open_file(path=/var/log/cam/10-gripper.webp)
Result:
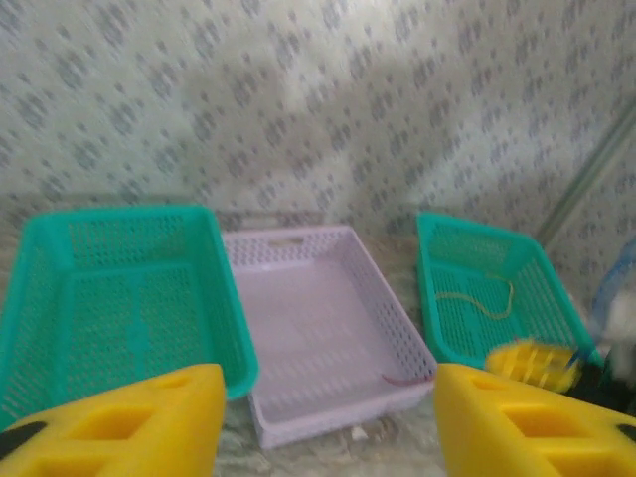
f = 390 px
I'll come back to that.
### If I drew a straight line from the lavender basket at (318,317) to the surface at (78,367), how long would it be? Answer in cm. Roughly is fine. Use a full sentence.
The real-world distance between the lavender basket at (318,317) and the surface at (78,367) is approximately 35 cm.

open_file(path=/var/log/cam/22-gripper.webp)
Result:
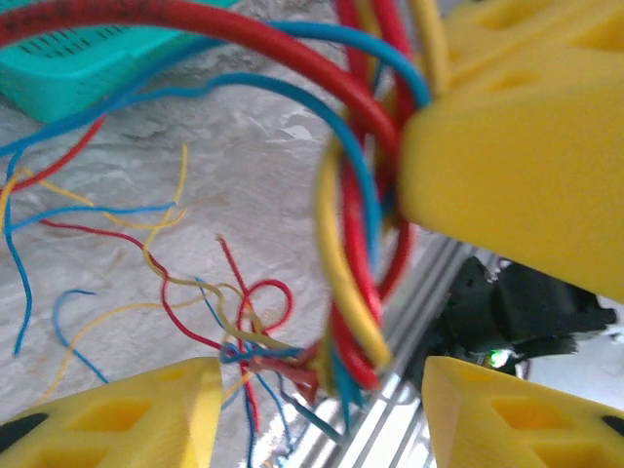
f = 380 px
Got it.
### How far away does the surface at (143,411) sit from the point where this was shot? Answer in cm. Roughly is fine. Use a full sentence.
Relative to the camera, the surface at (143,411) sits at a depth of 7 cm.

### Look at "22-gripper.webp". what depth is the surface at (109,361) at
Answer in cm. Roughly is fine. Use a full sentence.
By my estimate, the surface at (109,361) is 26 cm from the camera.

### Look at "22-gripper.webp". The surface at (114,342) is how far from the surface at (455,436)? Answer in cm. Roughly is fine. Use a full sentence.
The segment joining the surface at (455,436) and the surface at (114,342) has a length of 26 cm.

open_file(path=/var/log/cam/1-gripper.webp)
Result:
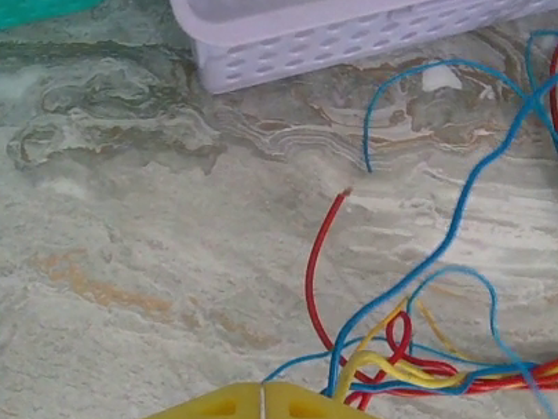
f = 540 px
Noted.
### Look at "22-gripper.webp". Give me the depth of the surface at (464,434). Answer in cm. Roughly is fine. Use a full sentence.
In camera coordinates, the surface at (464,434) has a depth of 7 cm.

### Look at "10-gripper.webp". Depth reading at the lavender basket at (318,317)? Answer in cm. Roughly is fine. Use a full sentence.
The lavender basket at (318,317) has a depth from the camera of 66 cm.

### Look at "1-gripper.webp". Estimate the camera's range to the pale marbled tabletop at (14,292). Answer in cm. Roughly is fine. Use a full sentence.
The camera is separated from the pale marbled tabletop at (14,292) by 25 cm.

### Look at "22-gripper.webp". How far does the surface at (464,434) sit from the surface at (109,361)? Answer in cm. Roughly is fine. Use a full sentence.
The surface at (109,361) and the surface at (464,434) are 26 cm apart.

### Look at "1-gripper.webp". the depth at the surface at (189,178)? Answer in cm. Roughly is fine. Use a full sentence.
From where the picture was taken, the surface at (189,178) is about 27 cm away.

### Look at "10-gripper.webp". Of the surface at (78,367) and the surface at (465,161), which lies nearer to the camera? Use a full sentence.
Between the surface at (78,367) and the surface at (465,161), the one closer to the camera is the surface at (78,367).

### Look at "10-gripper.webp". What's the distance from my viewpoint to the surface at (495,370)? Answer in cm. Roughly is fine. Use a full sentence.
Measured from the camera, the surface at (495,370) is 30 cm away.

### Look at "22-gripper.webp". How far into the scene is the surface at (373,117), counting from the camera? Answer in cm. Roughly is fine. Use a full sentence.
By my estimate, the surface at (373,117) is 5 cm from the camera.

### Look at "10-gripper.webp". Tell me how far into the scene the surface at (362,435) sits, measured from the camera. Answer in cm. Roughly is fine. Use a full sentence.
The distance from the camera to the surface at (362,435) is 52 cm.

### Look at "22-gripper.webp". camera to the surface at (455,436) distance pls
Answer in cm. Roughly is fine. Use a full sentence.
The scene depth at the surface at (455,436) is 7 cm.

